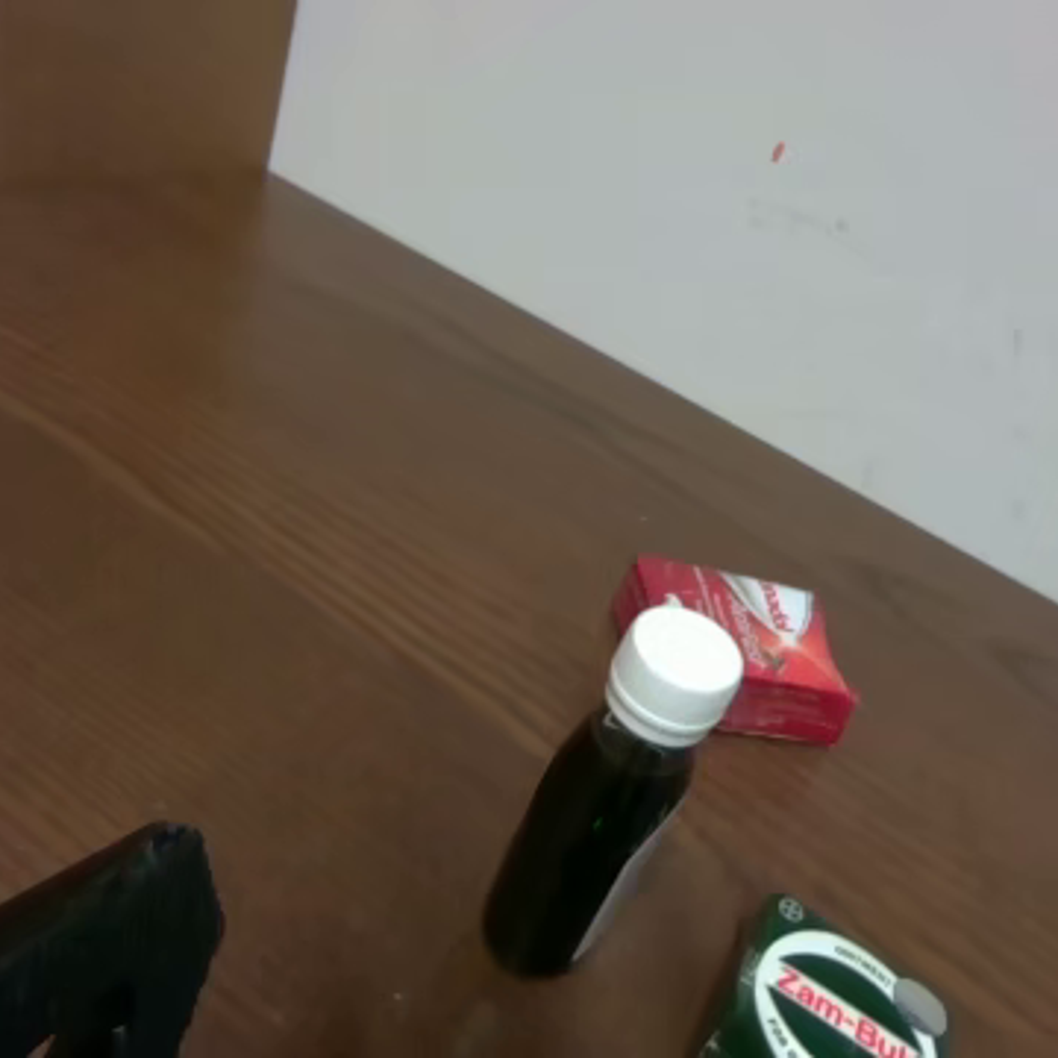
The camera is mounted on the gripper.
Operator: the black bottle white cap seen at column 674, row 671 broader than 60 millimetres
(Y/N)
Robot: N
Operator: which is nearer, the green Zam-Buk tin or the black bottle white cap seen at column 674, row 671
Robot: Between the green Zam-Buk tin and the black bottle white cap seen at column 674, row 671, the one closer to the camera is the black bottle white cap.
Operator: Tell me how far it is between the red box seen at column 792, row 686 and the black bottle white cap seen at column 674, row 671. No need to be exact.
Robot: Taking depth into account, the red box seen at column 792, row 686 and the black bottle white cap seen at column 674, row 671 are 162 millimetres apart.
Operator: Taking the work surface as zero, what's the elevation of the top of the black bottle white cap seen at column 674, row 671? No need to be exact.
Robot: Measured up from the work surface, the highest point of the black bottle white cap seen at column 674, row 671 is at 114 millimetres.
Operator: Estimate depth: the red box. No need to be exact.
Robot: The camera's distance to the red box comes out to 371 millimetres.
